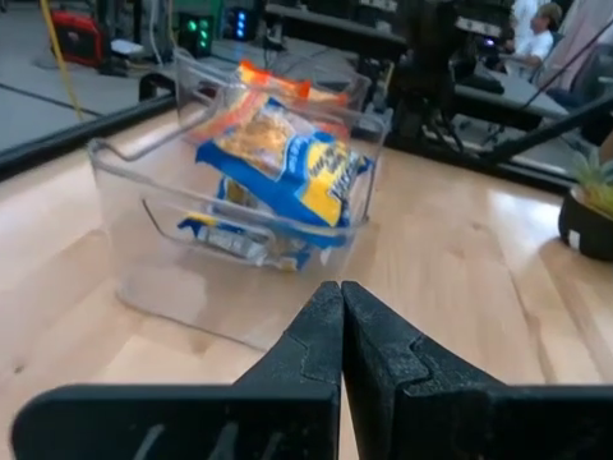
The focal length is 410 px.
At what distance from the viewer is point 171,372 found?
241 millimetres

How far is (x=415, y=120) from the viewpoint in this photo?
69.0cm

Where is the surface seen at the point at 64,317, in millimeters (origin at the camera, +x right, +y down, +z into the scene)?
(-154, 56, 260)

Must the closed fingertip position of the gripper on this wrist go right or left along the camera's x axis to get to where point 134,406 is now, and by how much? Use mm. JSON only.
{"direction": "left", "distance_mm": 24}

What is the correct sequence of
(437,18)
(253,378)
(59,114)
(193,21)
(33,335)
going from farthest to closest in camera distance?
(193,21) → (59,114) → (437,18) → (33,335) → (253,378)

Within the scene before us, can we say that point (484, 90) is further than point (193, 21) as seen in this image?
No

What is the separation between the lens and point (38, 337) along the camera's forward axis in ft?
0.797

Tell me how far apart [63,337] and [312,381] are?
0.795 ft

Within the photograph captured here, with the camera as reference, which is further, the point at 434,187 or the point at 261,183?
the point at 434,187

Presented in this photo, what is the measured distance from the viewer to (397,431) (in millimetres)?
61

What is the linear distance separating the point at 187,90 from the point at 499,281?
42.7 centimetres

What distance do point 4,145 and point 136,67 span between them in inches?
77.10

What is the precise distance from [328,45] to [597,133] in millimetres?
4664

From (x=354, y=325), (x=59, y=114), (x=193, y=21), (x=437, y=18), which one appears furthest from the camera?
(x=193, y=21)

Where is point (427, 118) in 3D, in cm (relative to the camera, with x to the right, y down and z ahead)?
(20.1, -18.6, 69.1)

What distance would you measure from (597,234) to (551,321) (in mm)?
177

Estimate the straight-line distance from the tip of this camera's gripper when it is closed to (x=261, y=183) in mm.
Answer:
199

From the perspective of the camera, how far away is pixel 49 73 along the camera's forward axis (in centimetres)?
335.3

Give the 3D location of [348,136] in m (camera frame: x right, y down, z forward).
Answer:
(0.066, -0.151, 0.669)

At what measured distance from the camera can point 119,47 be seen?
3754 millimetres

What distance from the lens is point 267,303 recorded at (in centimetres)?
31.0

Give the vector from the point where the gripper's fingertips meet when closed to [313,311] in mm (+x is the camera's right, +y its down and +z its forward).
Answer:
(-8, -3, -23)

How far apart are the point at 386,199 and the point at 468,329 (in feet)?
0.724

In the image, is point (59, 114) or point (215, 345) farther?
point (59, 114)

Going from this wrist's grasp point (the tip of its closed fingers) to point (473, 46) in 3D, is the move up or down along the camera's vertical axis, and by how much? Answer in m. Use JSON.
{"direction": "up", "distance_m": 0.240}

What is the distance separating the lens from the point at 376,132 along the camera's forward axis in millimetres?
694

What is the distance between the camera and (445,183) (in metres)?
0.608
